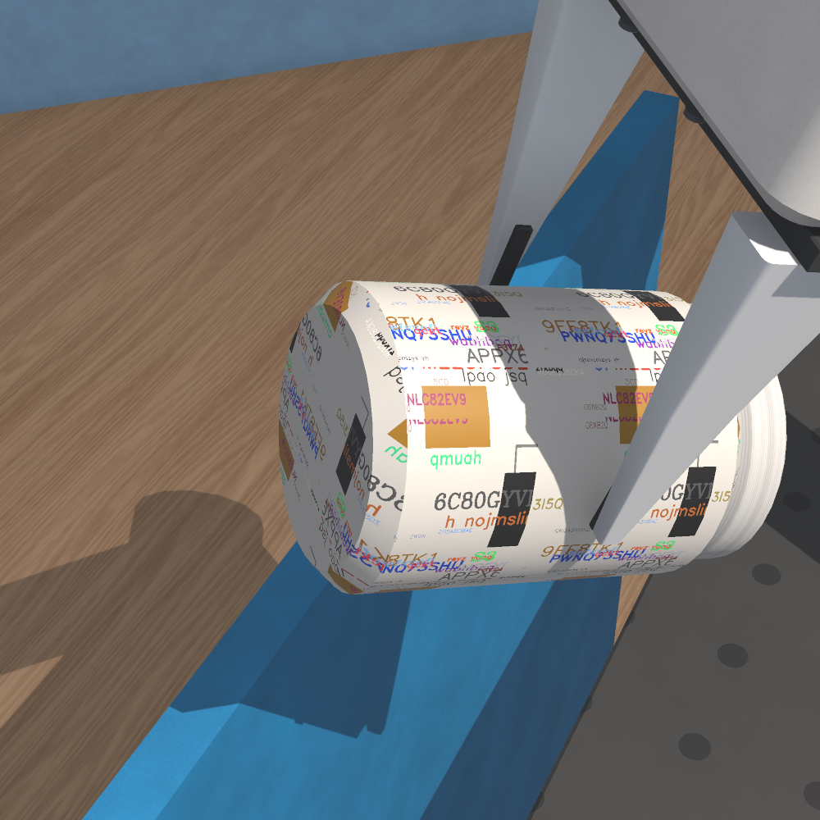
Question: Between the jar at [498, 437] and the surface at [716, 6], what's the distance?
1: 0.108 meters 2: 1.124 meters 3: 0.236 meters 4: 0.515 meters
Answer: 1

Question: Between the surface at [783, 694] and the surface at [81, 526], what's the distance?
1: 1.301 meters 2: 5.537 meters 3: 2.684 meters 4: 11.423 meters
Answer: 1

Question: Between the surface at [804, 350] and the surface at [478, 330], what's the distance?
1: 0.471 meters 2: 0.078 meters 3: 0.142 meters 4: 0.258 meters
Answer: 1

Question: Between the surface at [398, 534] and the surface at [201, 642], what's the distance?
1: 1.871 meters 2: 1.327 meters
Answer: 2

